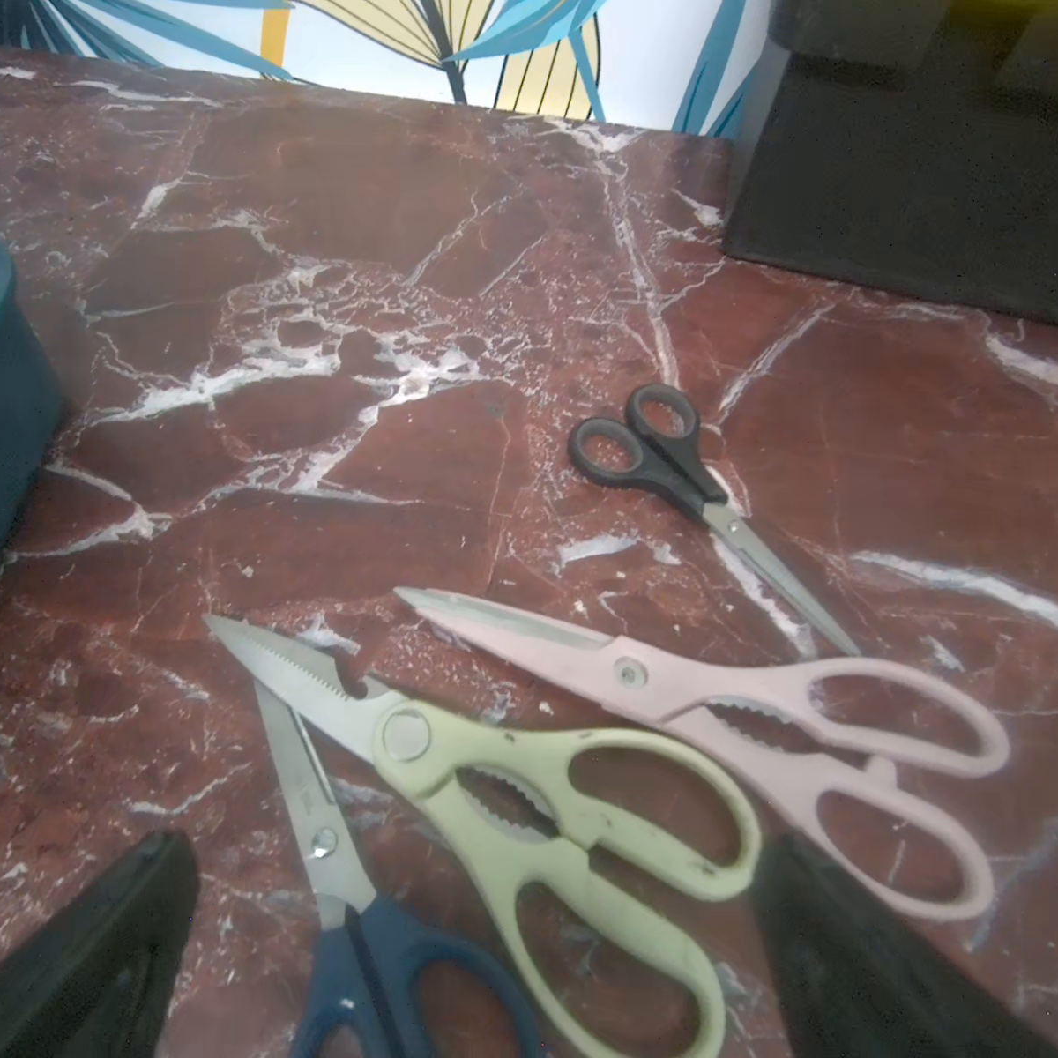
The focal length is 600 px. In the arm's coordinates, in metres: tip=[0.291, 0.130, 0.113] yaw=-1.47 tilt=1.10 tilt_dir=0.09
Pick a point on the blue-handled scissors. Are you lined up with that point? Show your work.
Blue-handled scissors: at (376, 945)
Where the gripper would land if it went straight down: (461, 922)
Gap right in the picture ≈ -0.024 m
Gap up in the picture ≈ -0.007 m
Picture right, in the arm's axes = (cos(yaw), sin(yaw)) = (cos(-1.47), sin(-1.47)) = (0.101, -0.995)
Picture up, in the arm's axes = (-sin(yaw), cos(yaw)) = (0.995, 0.101)
Move = gap right · picture right + gap up · picture up = -0.024 · (0.101, -0.995) + (-0.007) · (0.995, 0.101) = (-0.009, 0.023) m
New position = tip + move = (0.291, 0.130) + (-0.009, 0.023) = (0.282, 0.153) m
Length of the move = √((-0.009)² + 0.023²) = 0.025 m
Lined up (within 0.02 m)? 0.025 ≥ 0.02, so no
